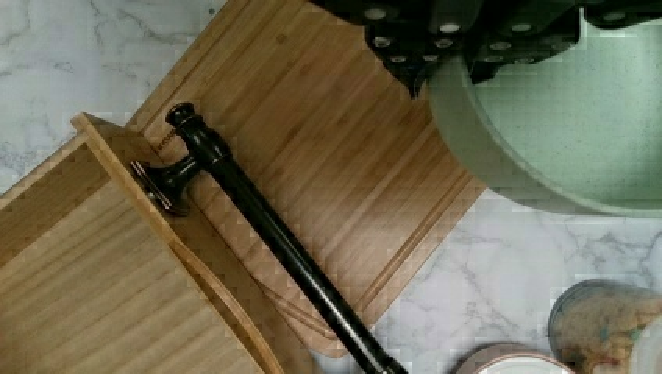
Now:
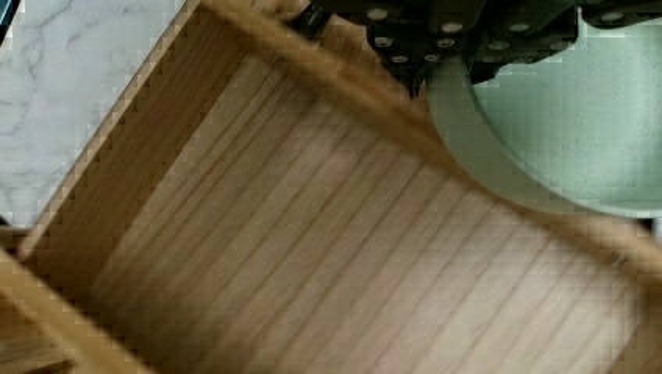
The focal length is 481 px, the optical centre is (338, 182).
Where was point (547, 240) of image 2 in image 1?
out of view
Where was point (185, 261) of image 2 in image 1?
[35, 313]
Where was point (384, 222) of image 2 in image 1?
[202, 335]
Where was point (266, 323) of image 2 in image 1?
out of view
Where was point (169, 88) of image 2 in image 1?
[44, 193]
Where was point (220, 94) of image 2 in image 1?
[104, 184]
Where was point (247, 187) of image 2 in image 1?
[102, 270]
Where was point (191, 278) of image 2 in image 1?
[36, 329]
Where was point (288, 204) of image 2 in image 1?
[131, 295]
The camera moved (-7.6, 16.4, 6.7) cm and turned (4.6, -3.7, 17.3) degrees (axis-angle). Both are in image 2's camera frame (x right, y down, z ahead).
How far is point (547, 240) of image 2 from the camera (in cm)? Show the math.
Same point in image 1: out of view, so can't triangulate
Estimated depth ≈ 32.8 cm
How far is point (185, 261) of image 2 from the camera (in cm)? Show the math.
Same point in image 1: (35, 313)
Lens distortion: small
With the camera's turn undone = (35, 313) rotated by (-4.6, 3.7, -17.3) degrees = (125, 430)
Disparity in y = 430 - 261 = 169 px
Pixels from centre = 430 - 182 = 248 px
Depth = (focal length · move down - pixels from centre · move ahead) / disparity = (481 · 16.4 - 248 · 6.7) / 169 = (7888.4 - 1661.6) / 169 = 6226.8 / 169 = 36.8 cm
